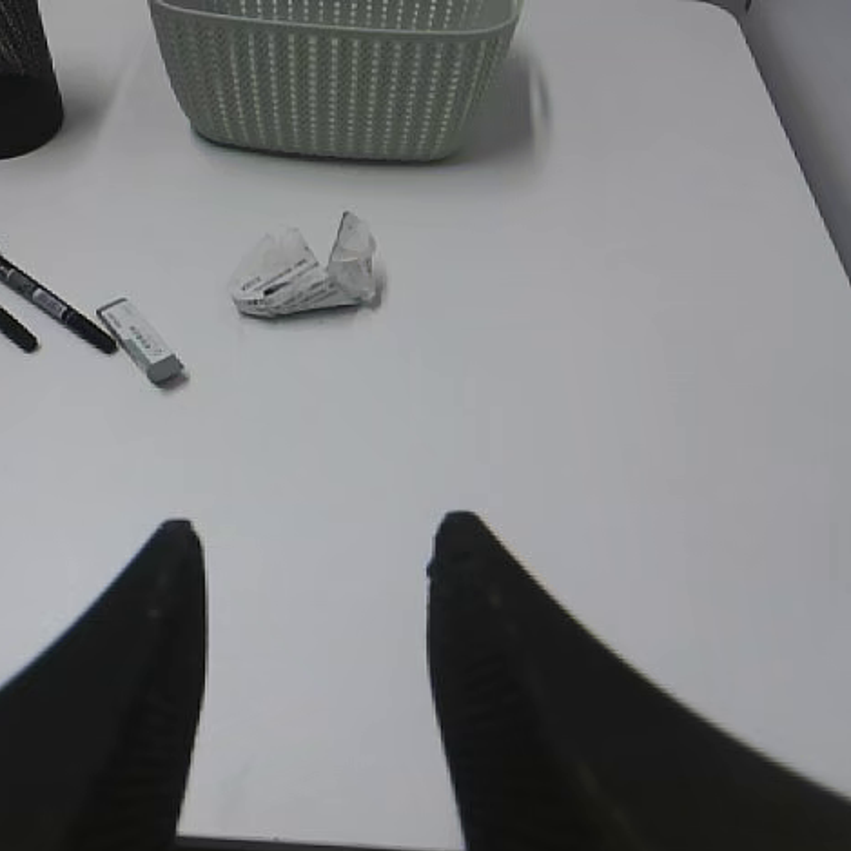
Input: Would moving the gripper 16 centimeters in its pointing direction leave it still before the basket near (329, 75)? Return JSON.
Output: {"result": true}
Input: Would moving the gripper 40 centimeters in its pointing direction leave it still before the paper near (305, 271)? Return JSON.
Output: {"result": false}
Input: how much sideways and how much vertical for the gripper to target the basket near (329, 75)
Answer in cm. Return JSON. Count right and down as positive.
Output: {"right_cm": 1.0, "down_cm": -3.7}
Input: how far sideways is the paper near (305, 271) from the tool tip
Answer in cm. Return JSON. Positive means right.
Output: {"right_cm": -0.3}
